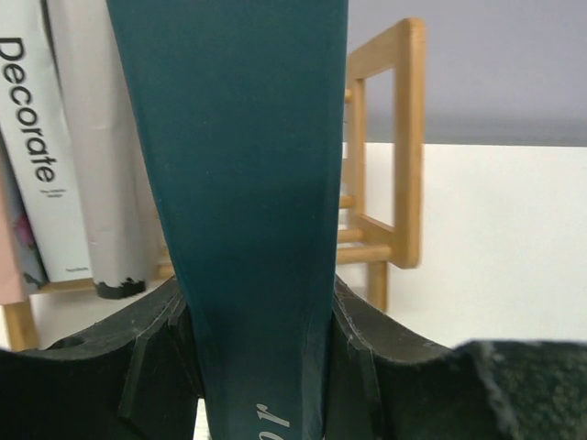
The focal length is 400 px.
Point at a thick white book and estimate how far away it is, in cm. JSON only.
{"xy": [5, 23], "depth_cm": 21.5}
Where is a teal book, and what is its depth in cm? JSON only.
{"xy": [232, 63], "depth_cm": 7.0}
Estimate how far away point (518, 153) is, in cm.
59.9
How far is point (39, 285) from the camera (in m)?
0.280
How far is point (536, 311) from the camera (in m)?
0.445
